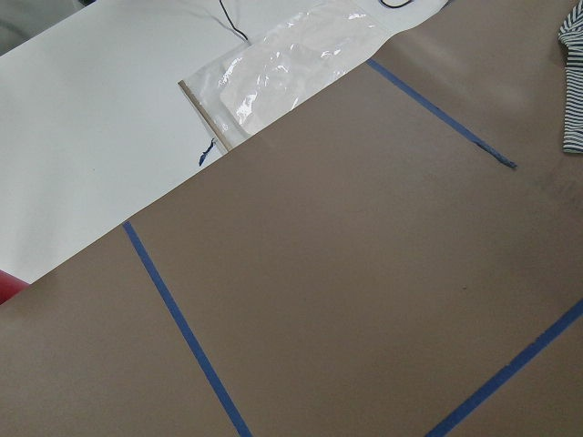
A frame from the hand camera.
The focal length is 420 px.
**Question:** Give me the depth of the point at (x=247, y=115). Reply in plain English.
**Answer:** It's roughly 0.733 m from the lens.

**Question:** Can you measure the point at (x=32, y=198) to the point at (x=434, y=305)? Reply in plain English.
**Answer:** Roughly 0.679 m in a straight line.

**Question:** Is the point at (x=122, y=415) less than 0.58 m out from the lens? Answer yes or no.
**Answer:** yes

